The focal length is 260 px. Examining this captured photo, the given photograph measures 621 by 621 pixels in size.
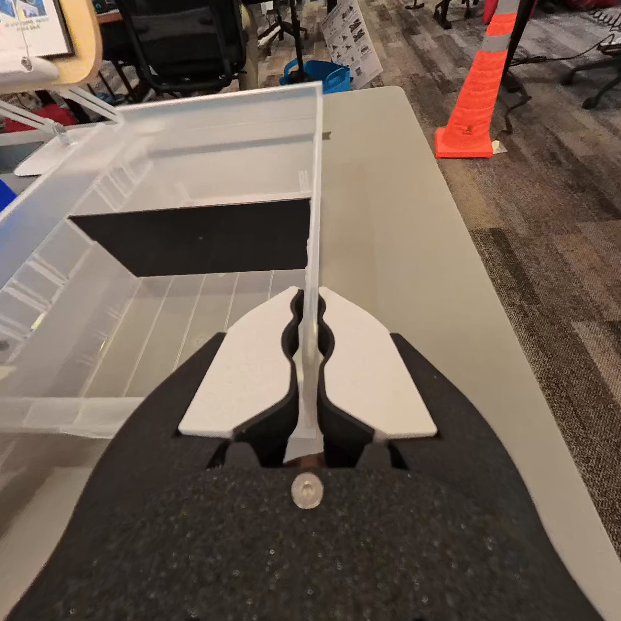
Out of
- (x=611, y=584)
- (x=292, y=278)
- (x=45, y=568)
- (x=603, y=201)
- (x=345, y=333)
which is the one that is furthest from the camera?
(x=603, y=201)

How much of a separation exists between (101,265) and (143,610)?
0.877ft

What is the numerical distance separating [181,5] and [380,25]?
327.7 cm

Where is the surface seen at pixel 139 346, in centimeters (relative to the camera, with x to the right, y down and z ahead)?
(-14.8, 3.1, 22.5)

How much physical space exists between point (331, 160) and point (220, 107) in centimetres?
15.8

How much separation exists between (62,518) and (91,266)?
0.595 feet

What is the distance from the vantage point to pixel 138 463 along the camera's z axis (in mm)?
56

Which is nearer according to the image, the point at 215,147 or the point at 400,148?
the point at 215,147

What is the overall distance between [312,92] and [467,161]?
64.70 inches

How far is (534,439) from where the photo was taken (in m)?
0.157

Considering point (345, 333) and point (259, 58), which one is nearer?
point (345, 333)

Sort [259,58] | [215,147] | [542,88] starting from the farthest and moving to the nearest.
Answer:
1. [259,58]
2. [542,88]
3. [215,147]

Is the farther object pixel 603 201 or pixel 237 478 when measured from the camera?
pixel 603 201

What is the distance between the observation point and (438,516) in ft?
0.151

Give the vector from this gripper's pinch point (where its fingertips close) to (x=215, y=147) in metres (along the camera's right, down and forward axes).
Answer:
(-0.103, -0.166, 0.141)

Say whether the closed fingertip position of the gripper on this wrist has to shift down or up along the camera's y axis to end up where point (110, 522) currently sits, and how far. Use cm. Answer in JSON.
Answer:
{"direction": "down", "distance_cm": 4.9}

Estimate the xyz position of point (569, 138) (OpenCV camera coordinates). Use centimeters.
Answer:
(147.3, -97.8, 148.3)

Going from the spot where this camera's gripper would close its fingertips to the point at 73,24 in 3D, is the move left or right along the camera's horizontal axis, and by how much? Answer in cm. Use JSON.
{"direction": "left", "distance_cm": 25.8}

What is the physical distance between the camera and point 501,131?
160.1 cm

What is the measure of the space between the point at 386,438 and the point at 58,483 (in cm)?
23.2

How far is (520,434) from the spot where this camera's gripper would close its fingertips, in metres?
0.156

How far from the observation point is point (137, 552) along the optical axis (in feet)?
0.136

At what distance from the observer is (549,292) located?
970mm

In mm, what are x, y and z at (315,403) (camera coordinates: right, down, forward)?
(3, 51, 143)

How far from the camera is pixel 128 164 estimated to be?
0.869 ft

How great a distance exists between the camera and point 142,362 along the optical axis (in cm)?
21.6

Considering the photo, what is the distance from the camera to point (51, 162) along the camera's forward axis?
44.6cm
